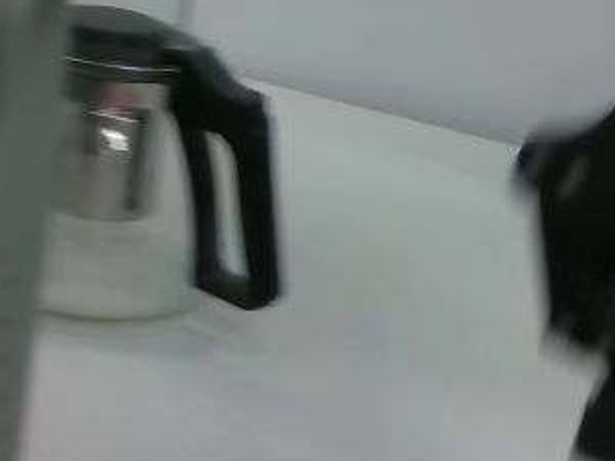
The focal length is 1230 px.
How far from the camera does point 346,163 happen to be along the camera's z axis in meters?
0.802

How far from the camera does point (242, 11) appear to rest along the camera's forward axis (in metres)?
0.940

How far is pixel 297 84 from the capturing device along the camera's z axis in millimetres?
950

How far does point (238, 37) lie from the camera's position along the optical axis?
948 mm

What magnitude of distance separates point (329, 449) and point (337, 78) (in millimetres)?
509

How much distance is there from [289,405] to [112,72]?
15.2 centimetres

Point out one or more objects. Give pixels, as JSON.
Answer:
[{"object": "clear glass pitcher", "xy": [126, 204]}]

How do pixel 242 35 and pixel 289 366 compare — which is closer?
pixel 289 366

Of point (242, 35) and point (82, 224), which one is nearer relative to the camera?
point (82, 224)

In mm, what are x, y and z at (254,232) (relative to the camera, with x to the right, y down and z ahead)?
(-22, 1, 513)

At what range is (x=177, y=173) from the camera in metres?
0.570

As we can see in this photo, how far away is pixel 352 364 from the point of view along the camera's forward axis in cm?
54.0

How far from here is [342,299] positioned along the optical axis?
602 mm

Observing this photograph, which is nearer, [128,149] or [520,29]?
[128,149]

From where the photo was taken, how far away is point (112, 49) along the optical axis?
19.68 inches

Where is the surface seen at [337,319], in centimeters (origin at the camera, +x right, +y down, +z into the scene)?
(1.4, 4.2, 58.2)

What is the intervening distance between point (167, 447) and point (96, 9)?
201 millimetres

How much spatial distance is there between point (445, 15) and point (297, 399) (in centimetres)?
46.8
